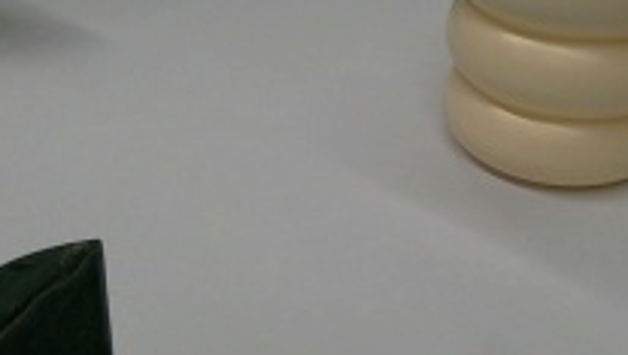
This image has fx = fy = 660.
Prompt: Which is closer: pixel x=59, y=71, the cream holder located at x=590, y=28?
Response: cream holder located at x=590, y=28

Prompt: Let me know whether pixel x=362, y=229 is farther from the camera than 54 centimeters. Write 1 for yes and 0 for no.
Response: 0

